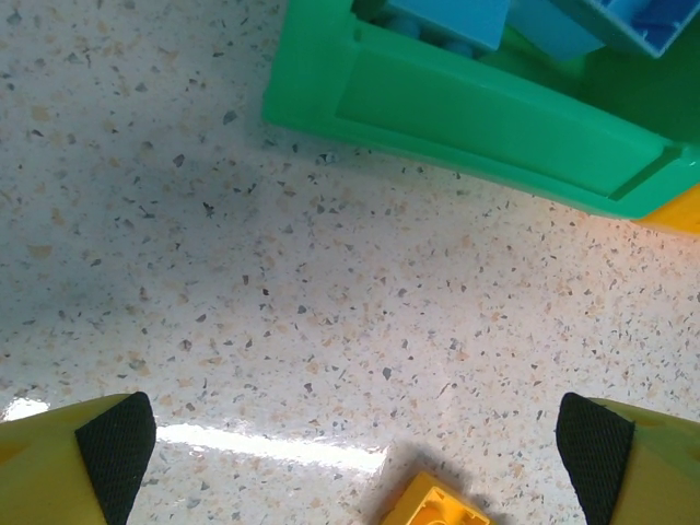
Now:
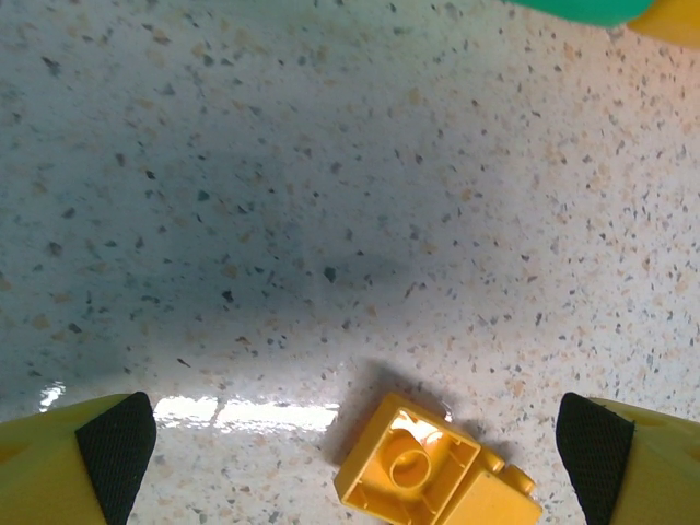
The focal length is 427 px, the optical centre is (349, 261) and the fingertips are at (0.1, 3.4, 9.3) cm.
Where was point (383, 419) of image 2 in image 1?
[418, 492]
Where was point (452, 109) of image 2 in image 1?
[492, 252]
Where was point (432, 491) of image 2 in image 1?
out of view
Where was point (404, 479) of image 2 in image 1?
out of view
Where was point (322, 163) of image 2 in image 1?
[392, 288]
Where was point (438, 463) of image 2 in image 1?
out of view
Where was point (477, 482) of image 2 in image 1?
out of view
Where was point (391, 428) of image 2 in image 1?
[420, 500]
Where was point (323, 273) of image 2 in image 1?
[381, 373]
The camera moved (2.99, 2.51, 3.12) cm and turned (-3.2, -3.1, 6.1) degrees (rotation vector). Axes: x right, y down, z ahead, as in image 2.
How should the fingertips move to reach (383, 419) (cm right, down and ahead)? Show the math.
Match in image 1: (418, 492)
Lens distortion: small
Corrected for the turn = (418, 492) rotated by (3.2, 3.1, -6.1) degrees = (462, 455)
Disparity in x = 462 - 383 = 79 px
Pixels from centre = 462 - 349 = 113 px
Depth = (focal length * move right - pixels from centre * move ahead) / disparity = (427 * 2.99 - 113 * 3.12) / 79 = (1276.73 - 352.56) / 79 = 924.17 / 79 = 11.7 cm
Right of the camera = (x - centre x) * depth / focal length = (383 - 349) * 11.7 / 427 = 0.9 cm
Down from the camera = (y - centre y) * depth / focal length = (419 - 261) * 11.7 / 427 = 4.3 cm
From the fingertips = (right, down, depth) - fingertips = (0.9, 4.3, 11.7) - (0.1, 3.4, 9.3) = (0.8, 0.9, 2.4) cm
Is that point where the fingertips would close? no
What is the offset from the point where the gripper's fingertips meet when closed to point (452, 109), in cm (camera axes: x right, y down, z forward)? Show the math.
Match in image 1: (492, 252)
Lens distortion: small
Corrected for the turn = (492, 252) rotated by (3.2, 3.1, -6.1) degrees = (516, 211)
Disparity in y = 211 - 109 = 102 px
Pixels from centre = 211 - 261 = -50 px
Depth = (focal length * move down - pixels from centre * move ahead) / disparity = (427 * 2.51 - (-50) * 3.12) / 102 = (1071.77 - (-156)) / 102 = 1227.77 / 102 = 12.0 cm
Right of the camera = (x - centre x) * depth / focal length = (452 - 349) * 12.0 / 427 = 2.9 cm
Down from the camera = (y - centre y) * depth / focal length = (109 - 261) * 12.0 / 427 = -4.3 cm
From the fingertips = (right, down, depth) - fingertips = (2.9, -4.3, 12.0) - (0.1, 3.4, 9.3) = (2.8, -7.7, 2.7) cm
Is that point where the fingertips would close? no
